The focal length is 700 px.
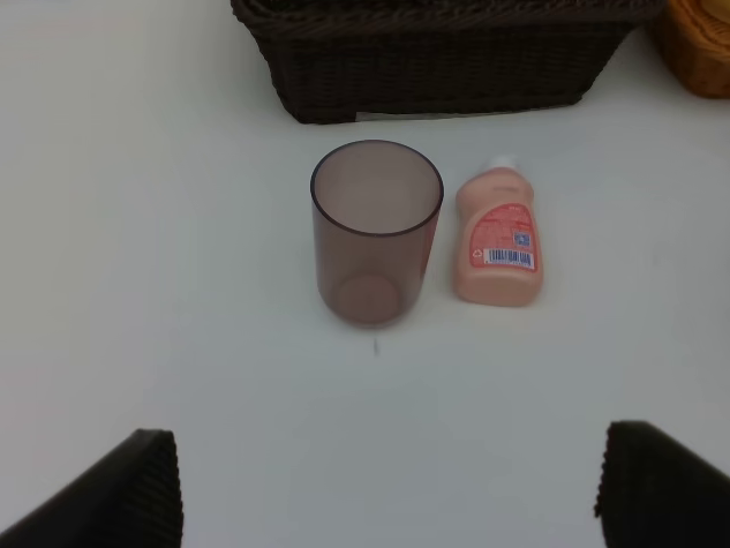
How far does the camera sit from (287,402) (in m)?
0.39

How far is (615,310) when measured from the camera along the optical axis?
1.435 ft

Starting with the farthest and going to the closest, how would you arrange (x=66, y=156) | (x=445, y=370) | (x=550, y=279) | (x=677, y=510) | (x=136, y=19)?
(x=136, y=19), (x=66, y=156), (x=550, y=279), (x=445, y=370), (x=677, y=510)

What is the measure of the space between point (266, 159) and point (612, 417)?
0.29 m

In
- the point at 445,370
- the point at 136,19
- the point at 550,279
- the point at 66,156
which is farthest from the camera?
the point at 136,19

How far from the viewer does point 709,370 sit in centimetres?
41.2

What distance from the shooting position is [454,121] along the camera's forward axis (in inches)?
21.21

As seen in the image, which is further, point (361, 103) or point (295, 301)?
point (361, 103)

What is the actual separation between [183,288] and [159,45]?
0.24 meters

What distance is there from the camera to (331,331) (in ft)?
1.38

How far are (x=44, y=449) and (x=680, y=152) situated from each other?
0.47 meters

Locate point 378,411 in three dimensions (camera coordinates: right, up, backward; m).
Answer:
(0.008, -0.076, -0.388)

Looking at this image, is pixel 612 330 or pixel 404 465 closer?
pixel 404 465

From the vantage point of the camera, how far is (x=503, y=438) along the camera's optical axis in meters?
0.38

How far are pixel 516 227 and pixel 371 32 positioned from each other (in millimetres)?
153

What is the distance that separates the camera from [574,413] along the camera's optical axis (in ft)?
1.29

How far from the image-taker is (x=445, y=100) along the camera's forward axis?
1.718 ft

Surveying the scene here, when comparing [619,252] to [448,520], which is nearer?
[448,520]

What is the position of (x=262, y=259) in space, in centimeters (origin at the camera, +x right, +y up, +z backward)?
(-6.6, 1.0, -45.0)

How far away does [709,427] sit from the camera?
389 millimetres

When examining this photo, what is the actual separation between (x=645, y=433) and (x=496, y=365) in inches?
11.85

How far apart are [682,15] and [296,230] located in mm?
330

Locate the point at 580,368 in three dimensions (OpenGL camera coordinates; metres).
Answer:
(0.126, -0.055, -0.411)
